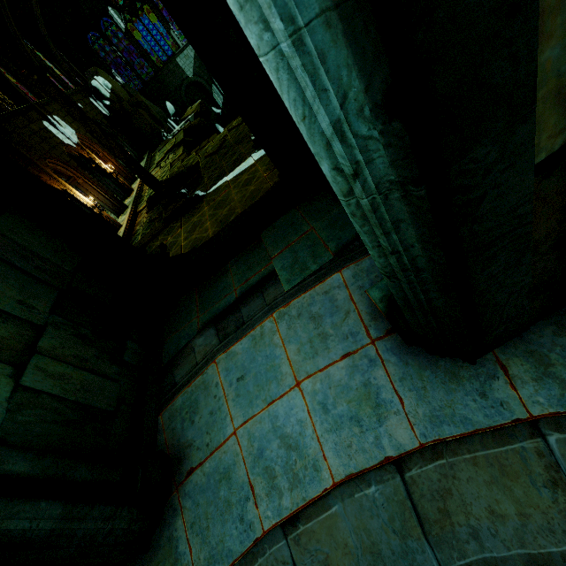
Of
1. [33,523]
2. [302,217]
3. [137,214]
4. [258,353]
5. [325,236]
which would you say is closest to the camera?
[33,523]

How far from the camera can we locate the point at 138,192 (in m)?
20.1

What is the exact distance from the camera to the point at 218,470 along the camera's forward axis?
2.91 metres

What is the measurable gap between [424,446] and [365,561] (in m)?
0.85

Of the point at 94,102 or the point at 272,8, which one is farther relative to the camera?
the point at 94,102

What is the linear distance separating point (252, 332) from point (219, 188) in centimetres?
732

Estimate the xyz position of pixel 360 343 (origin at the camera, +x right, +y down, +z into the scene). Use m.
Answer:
(0.77, 0.60, 2.82)

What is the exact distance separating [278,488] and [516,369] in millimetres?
2143

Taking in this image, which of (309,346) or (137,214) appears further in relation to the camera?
(137,214)

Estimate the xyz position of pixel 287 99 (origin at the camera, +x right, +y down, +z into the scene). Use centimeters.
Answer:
(2, -63, 96)

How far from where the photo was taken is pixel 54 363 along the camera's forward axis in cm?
333

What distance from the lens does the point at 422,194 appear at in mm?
1056

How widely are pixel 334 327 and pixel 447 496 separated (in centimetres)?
162

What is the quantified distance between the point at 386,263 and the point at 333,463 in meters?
1.81

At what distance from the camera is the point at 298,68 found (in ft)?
2.81

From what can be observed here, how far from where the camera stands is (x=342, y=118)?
948mm

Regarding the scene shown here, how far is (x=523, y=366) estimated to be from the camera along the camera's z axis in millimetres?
2025

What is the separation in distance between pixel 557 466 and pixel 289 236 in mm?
3645

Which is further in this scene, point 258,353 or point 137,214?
point 137,214

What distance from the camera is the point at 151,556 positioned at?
2.79 m

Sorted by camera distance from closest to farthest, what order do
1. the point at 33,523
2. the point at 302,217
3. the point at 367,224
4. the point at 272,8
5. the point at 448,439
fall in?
the point at 272,8 < the point at 367,224 < the point at 448,439 < the point at 33,523 < the point at 302,217

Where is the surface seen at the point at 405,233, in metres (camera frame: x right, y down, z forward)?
(0.57, -0.23, 1.31)

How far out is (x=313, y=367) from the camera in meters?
2.97
